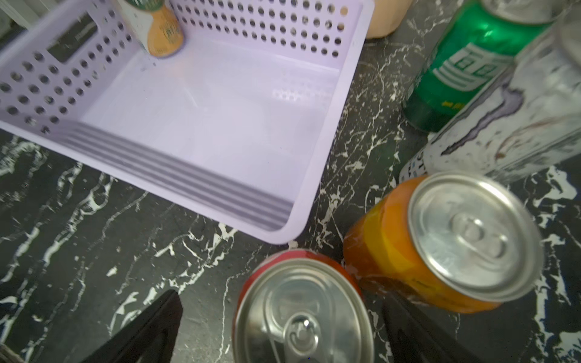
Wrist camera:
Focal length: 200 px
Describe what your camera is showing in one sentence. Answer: Several drink cans stand beside a pale purple plastic basket on a dark marble-patterned surface, with the dark tips of a gripper at the bottom.
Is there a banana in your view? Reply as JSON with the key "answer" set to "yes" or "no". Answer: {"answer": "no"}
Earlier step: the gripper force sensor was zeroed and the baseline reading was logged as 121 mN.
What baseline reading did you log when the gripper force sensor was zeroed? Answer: The baseline reading I logged was 121 mN.
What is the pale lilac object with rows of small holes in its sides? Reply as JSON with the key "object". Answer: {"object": "plastic basket"}
At what distance from the camera does the orange can seen at column 440, row 245 appear? Report lengths in mm. Answer: 91 mm
